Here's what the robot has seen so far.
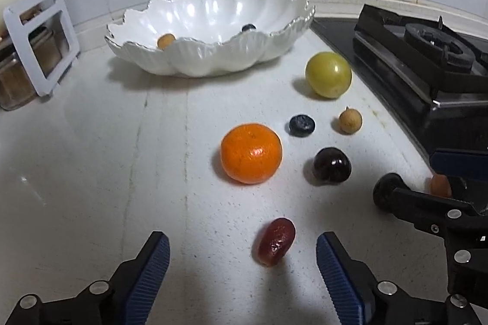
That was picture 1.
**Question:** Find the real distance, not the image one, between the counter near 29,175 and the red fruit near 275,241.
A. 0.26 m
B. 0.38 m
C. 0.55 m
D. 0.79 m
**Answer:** A

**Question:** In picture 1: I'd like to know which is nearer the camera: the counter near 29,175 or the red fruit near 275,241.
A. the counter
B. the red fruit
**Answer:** B

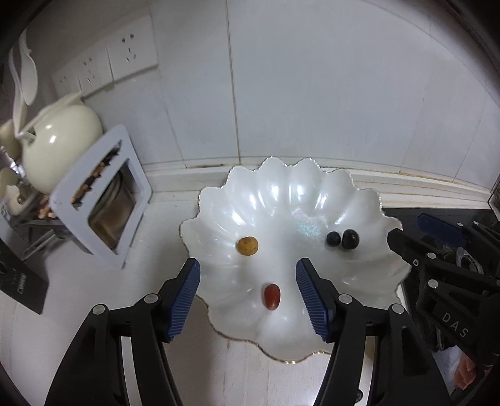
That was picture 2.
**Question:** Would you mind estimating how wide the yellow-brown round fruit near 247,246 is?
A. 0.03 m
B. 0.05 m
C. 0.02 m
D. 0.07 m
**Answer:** A

